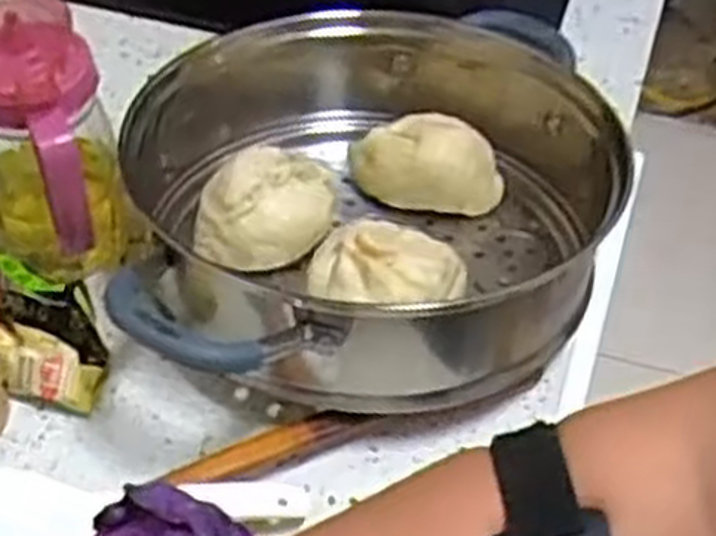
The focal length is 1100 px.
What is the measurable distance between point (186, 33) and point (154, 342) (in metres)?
0.42

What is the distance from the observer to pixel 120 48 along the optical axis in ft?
2.85

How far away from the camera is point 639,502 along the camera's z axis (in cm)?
30.4

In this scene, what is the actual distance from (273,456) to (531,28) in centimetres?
35.6

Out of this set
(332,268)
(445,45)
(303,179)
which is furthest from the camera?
(445,45)

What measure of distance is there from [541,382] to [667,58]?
2008 mm

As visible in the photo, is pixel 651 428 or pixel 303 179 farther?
pixel 303 179

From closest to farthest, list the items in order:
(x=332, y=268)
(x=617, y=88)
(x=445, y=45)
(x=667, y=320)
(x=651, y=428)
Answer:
(x=651, y=428)
(x=332, y=268)
(x=445, y=45)
(x=617, y=88)
(x=667, y=320)

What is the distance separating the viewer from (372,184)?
739mm

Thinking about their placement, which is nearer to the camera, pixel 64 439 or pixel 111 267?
pixel 64 439

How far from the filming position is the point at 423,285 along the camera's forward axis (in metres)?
0.60

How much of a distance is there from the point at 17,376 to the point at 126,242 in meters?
0.12

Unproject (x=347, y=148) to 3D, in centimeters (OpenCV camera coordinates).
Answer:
(-0.8, -8.2, 76.9)

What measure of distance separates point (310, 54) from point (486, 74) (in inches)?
4.74

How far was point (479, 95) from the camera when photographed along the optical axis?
78.0cm

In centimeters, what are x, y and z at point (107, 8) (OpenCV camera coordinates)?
(-20.5, -21.2, 90.4)

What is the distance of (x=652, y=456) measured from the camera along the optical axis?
307 millimetres

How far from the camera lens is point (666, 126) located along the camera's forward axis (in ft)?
7.64

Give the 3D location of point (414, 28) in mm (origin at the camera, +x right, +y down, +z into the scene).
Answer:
(37, -159, 752)

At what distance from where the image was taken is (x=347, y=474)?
602mm

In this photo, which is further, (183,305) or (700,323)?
(700,323)

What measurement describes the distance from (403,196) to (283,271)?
0.10 m

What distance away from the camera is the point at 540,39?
0.76 metres
